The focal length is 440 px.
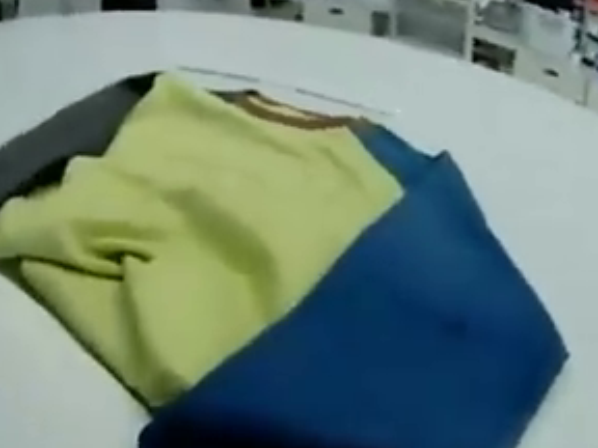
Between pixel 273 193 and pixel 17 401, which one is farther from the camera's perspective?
pixel 273 193

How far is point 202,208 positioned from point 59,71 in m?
0.495

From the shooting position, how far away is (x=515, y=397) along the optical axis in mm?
165

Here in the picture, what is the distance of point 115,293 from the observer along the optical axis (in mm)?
177

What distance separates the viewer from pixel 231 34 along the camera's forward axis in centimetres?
82.4

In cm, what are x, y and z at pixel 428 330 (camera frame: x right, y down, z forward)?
(5.7, 4.3, 18.0)

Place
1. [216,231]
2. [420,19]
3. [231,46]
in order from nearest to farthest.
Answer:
[216,231] → [231,46] → [420,19]

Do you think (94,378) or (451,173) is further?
(451,173)

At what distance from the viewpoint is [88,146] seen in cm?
30.0

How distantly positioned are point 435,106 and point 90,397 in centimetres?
49.9

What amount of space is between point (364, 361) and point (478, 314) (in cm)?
8.0

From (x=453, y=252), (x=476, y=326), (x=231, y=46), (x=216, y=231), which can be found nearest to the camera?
(x=476, y=326)

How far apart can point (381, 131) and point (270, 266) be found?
0.784ft

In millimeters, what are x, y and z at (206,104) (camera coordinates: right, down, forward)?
(-74, -102, 359)

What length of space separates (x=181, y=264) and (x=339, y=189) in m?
0.128

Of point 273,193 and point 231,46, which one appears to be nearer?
point 273,193

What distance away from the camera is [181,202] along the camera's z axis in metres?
0.232

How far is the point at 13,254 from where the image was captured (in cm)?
18.8

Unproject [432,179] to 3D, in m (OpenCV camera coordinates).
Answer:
(0.096, -0.032, 0.301)

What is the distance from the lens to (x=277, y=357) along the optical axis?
14.3 cm

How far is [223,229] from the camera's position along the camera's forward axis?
21.5 cm

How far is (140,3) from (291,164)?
9.052ft

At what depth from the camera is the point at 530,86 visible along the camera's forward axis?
82.7cm
